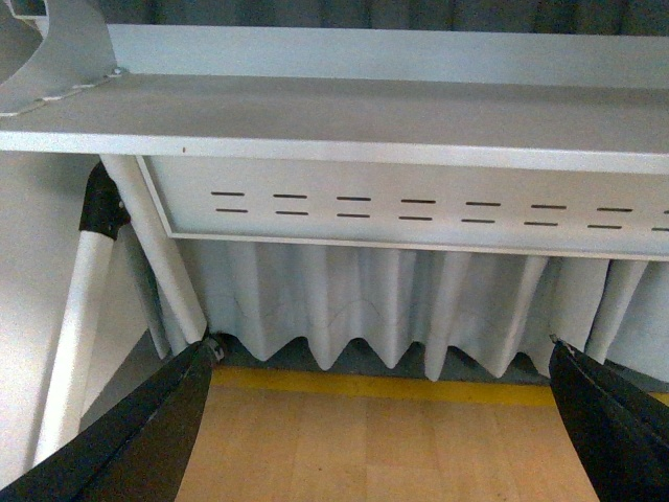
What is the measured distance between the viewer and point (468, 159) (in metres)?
0.39

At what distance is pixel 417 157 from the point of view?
0.39 metres

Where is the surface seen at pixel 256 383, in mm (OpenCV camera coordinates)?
(-153, 249, 823)

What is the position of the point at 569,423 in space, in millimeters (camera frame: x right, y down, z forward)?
(52, 36, 91)

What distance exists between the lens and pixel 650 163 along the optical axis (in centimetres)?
38.2

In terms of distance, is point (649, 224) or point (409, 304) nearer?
point (649, 224)

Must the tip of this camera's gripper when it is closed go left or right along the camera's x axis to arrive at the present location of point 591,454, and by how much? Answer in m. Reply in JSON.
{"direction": "right", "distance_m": 0.043}

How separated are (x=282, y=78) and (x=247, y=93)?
0.148 ft

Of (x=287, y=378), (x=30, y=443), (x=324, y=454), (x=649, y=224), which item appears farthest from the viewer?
(x=287, y=378)

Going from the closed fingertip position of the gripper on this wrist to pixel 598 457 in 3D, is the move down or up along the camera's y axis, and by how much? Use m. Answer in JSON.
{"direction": "down", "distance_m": 0.019}

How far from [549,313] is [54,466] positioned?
2.546 feet

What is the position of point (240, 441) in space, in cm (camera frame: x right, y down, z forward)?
(-16.0, 31.8, 71.4)

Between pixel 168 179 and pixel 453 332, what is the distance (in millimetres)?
561

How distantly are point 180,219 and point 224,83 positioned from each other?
0.22 metres

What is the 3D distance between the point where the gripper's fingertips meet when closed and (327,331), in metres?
0.66

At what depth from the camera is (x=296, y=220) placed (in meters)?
0.60

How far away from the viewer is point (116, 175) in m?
0.52

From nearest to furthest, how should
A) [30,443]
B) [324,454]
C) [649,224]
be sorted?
1. [30,443]
2. [649,224]
3. [324,454]

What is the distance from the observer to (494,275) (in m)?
0.71

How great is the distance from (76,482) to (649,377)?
0.93 m

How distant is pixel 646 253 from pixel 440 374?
40.9 centimetres

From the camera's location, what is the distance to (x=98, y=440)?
68 mm

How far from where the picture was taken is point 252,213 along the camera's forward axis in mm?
596

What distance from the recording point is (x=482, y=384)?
82.3 centimetres

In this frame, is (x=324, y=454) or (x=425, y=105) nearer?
(x=425, y=105)

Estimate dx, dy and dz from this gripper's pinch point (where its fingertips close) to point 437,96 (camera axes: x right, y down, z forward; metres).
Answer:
(0.111, -0.207, 0.381)

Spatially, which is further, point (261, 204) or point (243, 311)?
point (243, 311)
